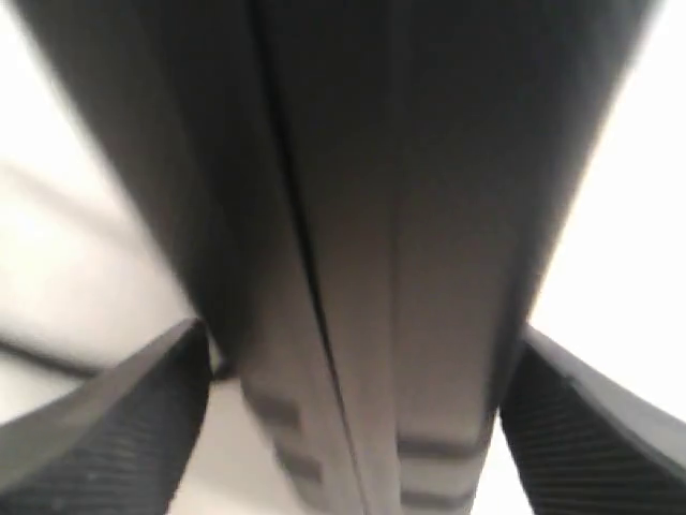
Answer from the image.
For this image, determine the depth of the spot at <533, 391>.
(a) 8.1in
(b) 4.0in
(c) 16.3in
(b)

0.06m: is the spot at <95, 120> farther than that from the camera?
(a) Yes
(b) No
(a)

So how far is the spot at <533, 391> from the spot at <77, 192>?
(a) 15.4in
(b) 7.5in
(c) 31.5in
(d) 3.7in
(b)

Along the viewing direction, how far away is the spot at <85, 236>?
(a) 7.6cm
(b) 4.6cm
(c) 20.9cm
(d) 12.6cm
(c)

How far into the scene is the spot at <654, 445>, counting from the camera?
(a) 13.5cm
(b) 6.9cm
(b)

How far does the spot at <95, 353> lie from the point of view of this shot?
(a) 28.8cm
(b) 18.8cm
(b)

